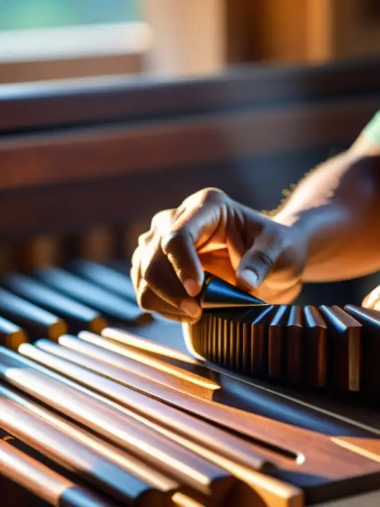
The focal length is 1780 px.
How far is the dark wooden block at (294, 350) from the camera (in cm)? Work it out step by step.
Edges: (293, 305), (293, 384)
True size ~ 5.9 cm
Apparent size = 384 - 305 = 79 px
Distance = focal length * true size / apparent size = 1780 * 5.9 / 79 = 132.9 cm
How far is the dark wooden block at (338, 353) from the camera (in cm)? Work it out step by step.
Edges: (338, 307), (350, 391)
True size ~ 6.3 cm
Apparent size = sqrt((350 - 338)**2 + (391 - 307)**2) = 85 px
Distance = focal length * true size / apparent size = 1780 * 6.3 / 85 = 131.9 cm
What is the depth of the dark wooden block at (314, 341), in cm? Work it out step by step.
Edges: (314, 306), (316, 387)
True size ~ 6.0 cm
Apparent size = sqrt((316 - 314)**2 + (387 - 306)**2) = 81 px
Distance = focal length * true size / apparent size = 1780 * 6.0 / 81 = 131.9 cm
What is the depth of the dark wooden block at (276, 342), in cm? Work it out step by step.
Edges: (279, 305), (272, 379)
True size ~ 5.6 cm
Apparent size = sqrt((279 - 272)**2 + (379 - 305)**2) = 74 px
Distance = focal length * true size / apparent size = 1780 * 5.6 / 74 = 134.7 cm
